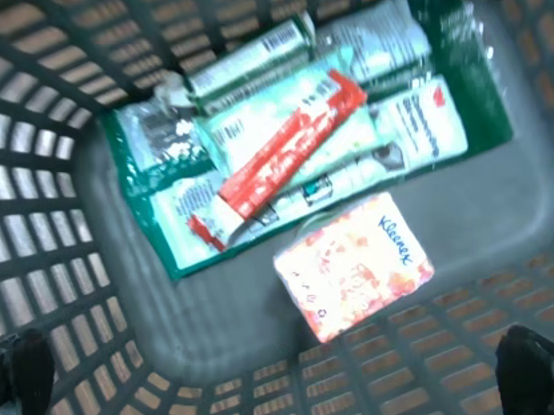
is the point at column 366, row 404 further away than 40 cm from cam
No.
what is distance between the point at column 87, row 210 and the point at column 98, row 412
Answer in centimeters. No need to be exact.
14 cm.
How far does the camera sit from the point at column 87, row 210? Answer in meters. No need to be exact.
0.33 m.
